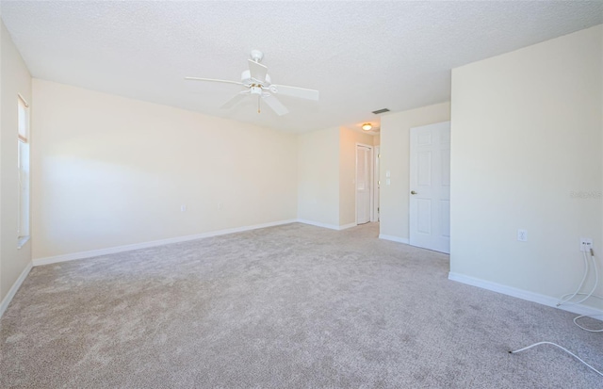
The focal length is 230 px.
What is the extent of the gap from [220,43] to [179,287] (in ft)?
8.22

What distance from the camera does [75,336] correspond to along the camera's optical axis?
67.3 inches

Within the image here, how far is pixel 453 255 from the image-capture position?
8.96 ft

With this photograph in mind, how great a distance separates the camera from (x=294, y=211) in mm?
6414

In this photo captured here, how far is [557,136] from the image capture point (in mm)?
2139

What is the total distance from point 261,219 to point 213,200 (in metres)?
1.31

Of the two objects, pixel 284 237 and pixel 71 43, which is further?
pixel 284 237

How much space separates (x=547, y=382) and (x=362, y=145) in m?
5.28

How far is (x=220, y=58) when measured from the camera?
8.08 ft

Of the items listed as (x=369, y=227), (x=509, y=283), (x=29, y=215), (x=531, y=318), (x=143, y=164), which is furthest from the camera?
(x=369, y=227)

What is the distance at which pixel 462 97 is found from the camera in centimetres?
263

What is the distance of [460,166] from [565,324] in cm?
161

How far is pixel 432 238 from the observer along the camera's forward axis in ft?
12.6

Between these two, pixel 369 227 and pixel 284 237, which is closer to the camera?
pixel 284 237

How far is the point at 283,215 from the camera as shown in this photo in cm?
613

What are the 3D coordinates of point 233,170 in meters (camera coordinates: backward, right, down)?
(-5.12, -1.50, -0.54)

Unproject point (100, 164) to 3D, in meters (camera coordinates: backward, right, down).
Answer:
(-3.52, -3.03, -0.45)

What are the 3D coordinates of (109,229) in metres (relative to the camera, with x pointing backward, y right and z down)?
(-3.62, -2.97, 0.54)

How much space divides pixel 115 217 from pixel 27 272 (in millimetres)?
1104

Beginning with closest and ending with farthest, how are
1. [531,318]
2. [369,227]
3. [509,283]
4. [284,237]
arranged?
[531,318]
[509,283]
[284,237]
[369,227]

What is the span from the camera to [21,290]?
239 centimetres

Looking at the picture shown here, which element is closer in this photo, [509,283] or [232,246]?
[509,283]

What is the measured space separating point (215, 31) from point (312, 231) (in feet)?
13.4
